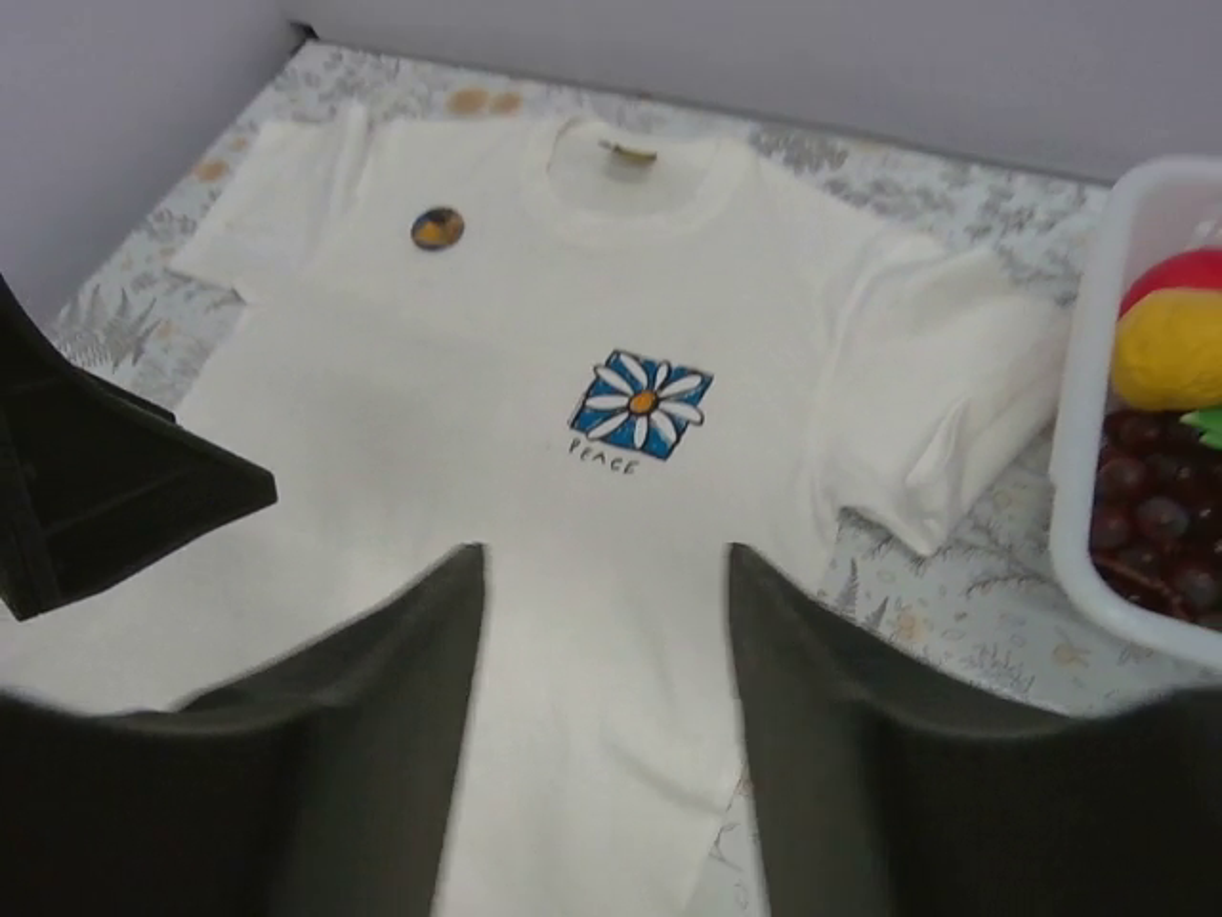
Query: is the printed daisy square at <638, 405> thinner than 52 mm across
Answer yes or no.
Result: No.
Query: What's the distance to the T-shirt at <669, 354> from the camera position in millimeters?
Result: Roughly 514 mm.
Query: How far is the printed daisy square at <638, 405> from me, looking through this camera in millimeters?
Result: Roughly 500 mm.
